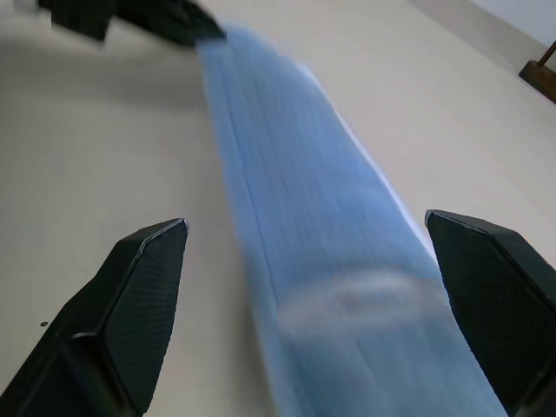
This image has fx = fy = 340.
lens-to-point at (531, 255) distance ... 6.8 cm
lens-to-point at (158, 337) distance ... 7.7 cm
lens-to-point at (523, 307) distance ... 6.3 cm
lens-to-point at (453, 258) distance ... 8.9 cm
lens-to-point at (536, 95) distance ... 41.4 cm
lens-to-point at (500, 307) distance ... 6.9 cm
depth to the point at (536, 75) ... 43.0 cm
